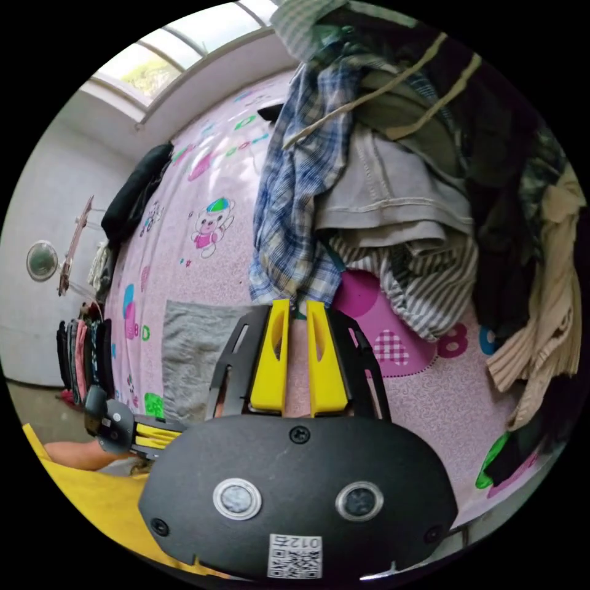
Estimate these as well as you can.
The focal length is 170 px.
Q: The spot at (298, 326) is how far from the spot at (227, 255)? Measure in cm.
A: 17.4 centimeters.
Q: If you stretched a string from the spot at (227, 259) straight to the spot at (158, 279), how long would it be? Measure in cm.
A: 25.4 centimeters.
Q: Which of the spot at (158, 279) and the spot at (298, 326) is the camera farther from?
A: The spot at (158, 279).
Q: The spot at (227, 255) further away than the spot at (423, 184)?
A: Yep.
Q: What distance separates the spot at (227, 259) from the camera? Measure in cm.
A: 27.4 centimeters.
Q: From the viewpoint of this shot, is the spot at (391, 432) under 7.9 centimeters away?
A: Yep.
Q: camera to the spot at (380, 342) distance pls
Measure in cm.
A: 17.7 centimeters.
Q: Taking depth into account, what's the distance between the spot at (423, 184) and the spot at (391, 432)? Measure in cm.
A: 16.7 centimeters.
